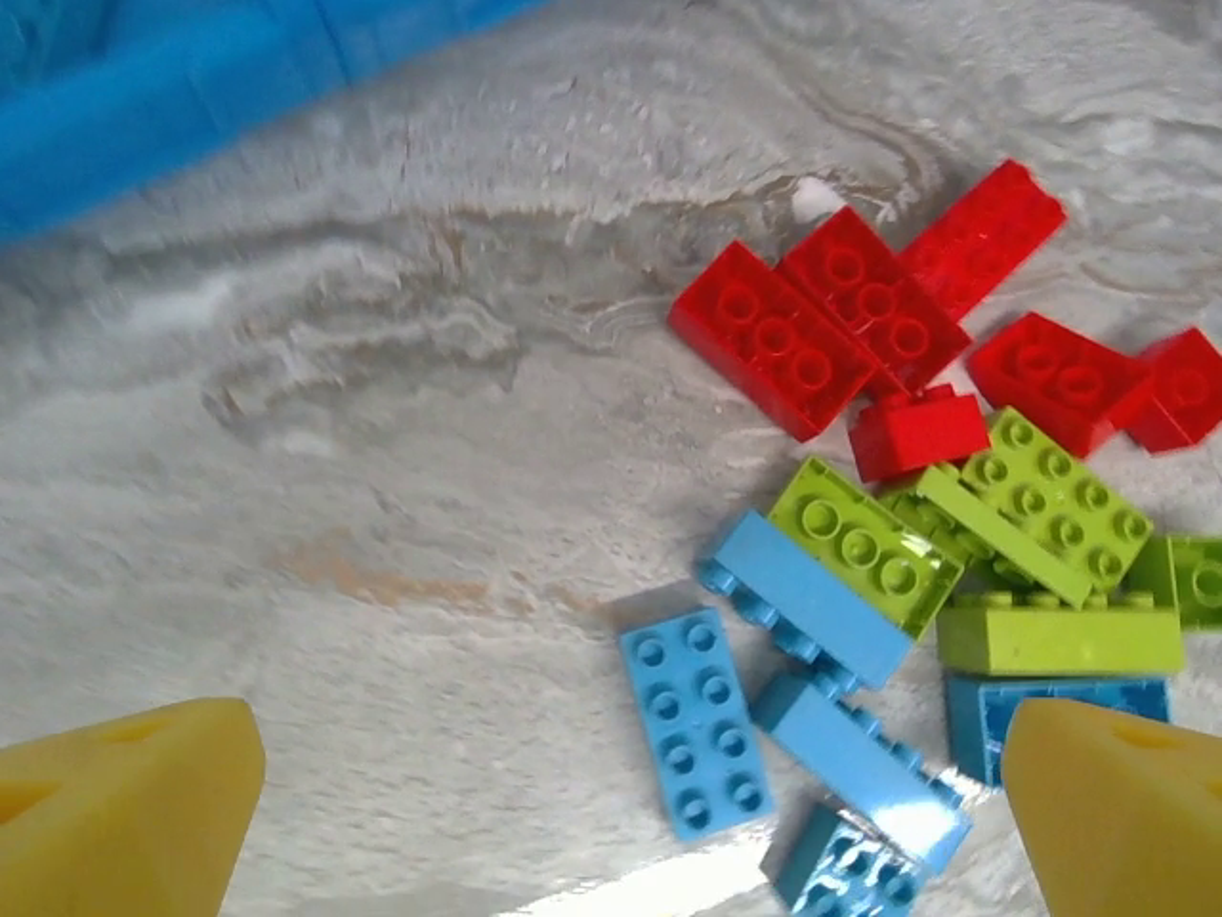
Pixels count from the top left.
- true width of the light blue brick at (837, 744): 2.1 cm
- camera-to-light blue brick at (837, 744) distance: 21.6 cm
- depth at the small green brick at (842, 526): 25.2 cm
